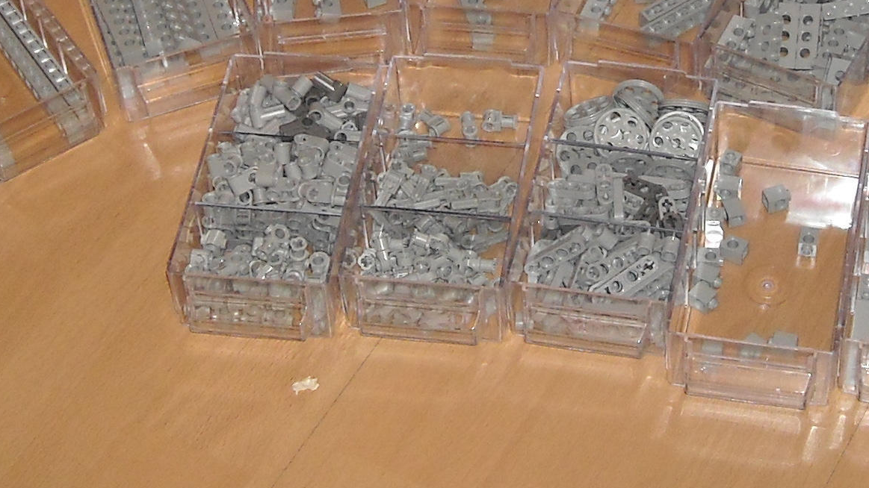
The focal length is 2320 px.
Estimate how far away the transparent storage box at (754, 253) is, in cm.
95.6
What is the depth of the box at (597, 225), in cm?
100.1
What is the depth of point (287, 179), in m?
0.997
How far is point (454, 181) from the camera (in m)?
0.992
